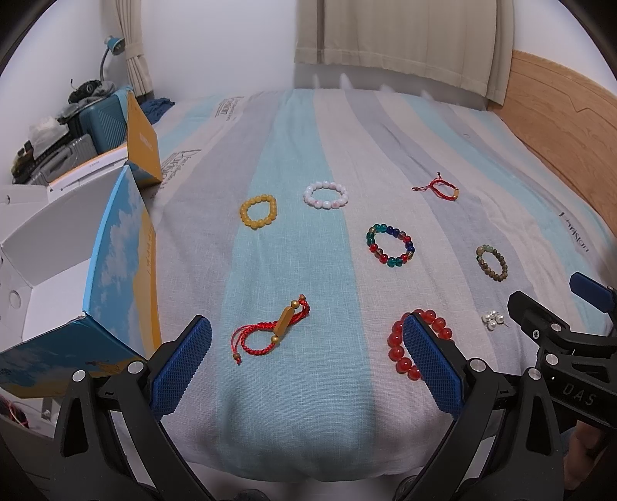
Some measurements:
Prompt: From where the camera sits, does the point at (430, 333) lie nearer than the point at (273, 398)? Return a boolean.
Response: true

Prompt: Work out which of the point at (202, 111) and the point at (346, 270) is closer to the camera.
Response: the point at (346, 270)

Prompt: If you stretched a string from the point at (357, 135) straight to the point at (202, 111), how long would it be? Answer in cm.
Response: ~71.9 cm

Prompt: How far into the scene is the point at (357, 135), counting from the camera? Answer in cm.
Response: ~59.3 cm

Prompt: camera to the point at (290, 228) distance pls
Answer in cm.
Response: ~31.0 cm

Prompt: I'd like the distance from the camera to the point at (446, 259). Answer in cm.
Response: ~27.2 cm

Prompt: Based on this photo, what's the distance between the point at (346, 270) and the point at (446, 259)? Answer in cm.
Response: ~13.8 cm

